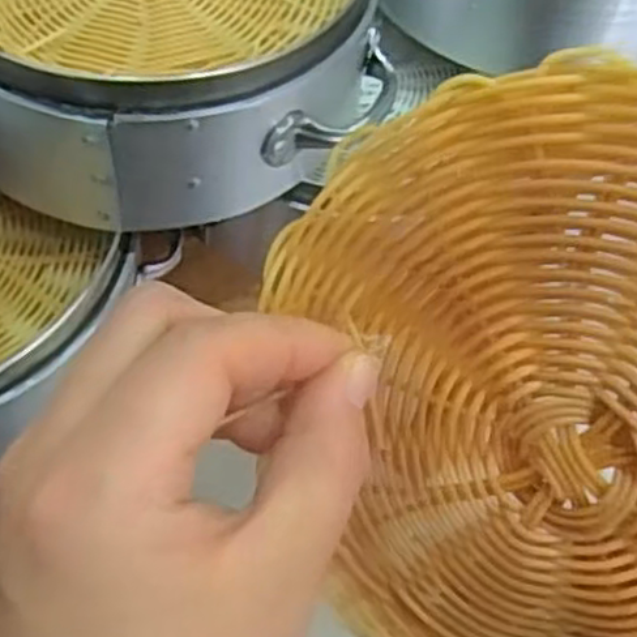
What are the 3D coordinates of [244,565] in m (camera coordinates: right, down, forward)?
(-0.015, 0.051, 0.198)

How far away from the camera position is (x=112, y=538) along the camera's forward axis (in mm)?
180

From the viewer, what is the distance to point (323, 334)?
21.9 cm

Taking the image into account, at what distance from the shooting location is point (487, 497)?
22.8cm

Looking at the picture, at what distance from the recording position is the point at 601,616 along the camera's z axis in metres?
0.23

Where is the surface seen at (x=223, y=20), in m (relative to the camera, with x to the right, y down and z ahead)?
(-0.039, -0.122, 0.370)

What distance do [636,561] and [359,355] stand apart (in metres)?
0.08

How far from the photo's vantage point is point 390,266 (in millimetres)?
228

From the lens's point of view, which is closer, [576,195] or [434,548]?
[576,195]

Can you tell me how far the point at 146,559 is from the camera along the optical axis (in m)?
0.18

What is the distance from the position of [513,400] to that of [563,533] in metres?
0.03

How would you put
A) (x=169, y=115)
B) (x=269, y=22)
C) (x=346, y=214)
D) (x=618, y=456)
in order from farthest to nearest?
(x=269, y=22) > (x=169, y=115) > (x=346, y=214) > (x=618, y=456)

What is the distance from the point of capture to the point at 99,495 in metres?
0.18

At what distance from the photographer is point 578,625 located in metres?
0.23

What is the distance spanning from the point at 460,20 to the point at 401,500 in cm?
29.1

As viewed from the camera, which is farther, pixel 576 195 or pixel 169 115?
pixel 169 115

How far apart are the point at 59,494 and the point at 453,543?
103mm

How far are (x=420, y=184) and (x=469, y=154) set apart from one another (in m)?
0.01

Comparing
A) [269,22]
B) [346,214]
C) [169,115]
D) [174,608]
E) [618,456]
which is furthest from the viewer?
[269,22]

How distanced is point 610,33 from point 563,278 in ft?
1.00

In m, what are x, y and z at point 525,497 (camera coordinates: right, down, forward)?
(0.048, 0.041, 0.224)

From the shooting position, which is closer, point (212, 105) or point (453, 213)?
point (453, 213)

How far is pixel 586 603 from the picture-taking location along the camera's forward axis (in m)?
0.23
